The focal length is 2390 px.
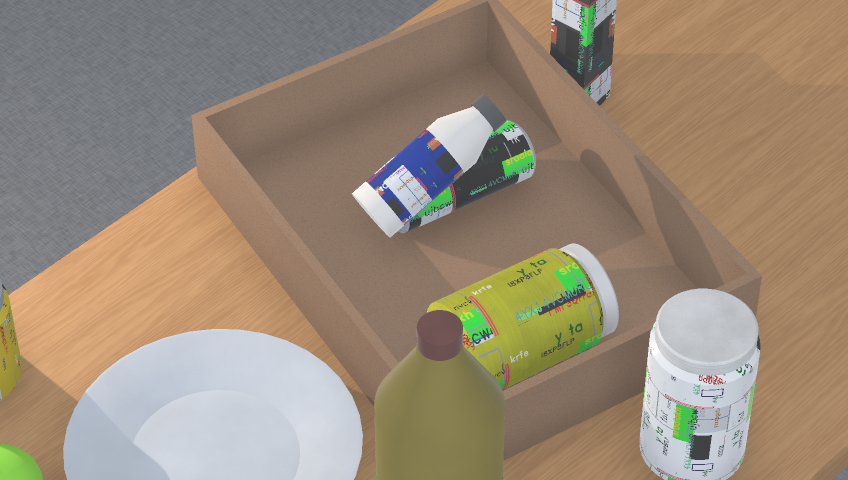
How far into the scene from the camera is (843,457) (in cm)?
187.8

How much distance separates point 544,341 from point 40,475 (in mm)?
400

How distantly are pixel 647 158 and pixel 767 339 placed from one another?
180 mm

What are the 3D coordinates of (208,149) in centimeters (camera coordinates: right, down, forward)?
(-18.2, -7.6, 201.9)

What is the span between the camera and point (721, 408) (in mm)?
1771

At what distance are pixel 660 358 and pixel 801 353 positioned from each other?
219 millimetres

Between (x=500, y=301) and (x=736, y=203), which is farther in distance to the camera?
(x=736, y=203)

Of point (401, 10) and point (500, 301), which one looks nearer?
point (500, 301)

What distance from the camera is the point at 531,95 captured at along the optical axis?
2.119 meters

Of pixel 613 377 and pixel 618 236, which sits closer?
pixel 613 377

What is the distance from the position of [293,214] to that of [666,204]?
12.57 inches

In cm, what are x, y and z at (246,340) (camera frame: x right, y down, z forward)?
(-14.3, 8.1, 192.5)

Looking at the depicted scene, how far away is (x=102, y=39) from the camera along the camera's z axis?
3094mm

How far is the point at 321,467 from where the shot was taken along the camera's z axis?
1.848 m

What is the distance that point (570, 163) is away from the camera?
2084 mm

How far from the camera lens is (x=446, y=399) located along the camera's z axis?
61.50 inches

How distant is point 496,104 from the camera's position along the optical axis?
2.135 meters
